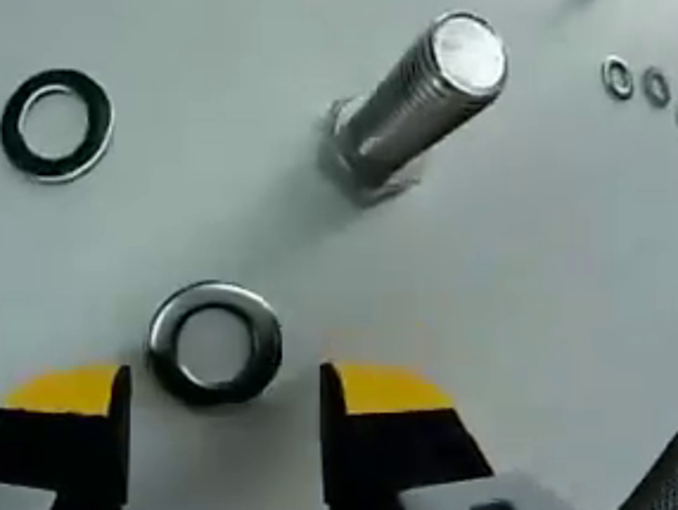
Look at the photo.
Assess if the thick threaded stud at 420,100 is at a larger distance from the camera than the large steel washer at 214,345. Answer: No
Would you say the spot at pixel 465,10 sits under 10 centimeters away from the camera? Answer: No
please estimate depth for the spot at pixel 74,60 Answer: 0.132 meters or so.
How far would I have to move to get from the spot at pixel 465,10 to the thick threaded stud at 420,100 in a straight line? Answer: Approximately 0.097 meters.
